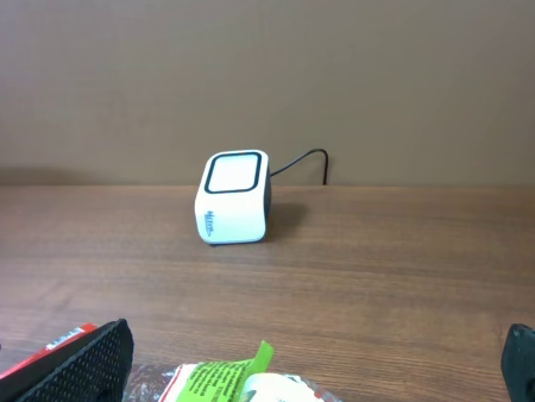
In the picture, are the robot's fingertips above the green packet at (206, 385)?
Yes.
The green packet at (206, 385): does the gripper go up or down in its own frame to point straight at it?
You'd move down.
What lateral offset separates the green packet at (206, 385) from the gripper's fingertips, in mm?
For the green packet at (206, 385): 77 millimetres left.
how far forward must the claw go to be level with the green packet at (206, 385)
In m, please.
Estimated 0.114 metres.
